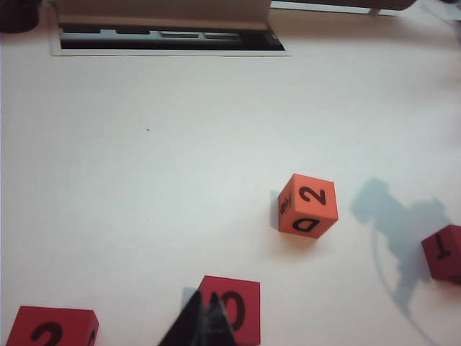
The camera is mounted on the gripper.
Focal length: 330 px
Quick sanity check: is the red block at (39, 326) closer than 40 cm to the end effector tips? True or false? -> true
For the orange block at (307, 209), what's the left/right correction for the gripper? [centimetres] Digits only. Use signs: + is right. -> 8.3
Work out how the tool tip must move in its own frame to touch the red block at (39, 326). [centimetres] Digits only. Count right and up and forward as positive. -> -13.2, -12.8, 8.5
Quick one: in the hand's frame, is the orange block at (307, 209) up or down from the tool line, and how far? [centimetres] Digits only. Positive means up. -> -12.4
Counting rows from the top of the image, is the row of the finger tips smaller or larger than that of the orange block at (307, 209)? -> larger
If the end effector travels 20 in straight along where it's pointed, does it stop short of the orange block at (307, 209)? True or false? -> false
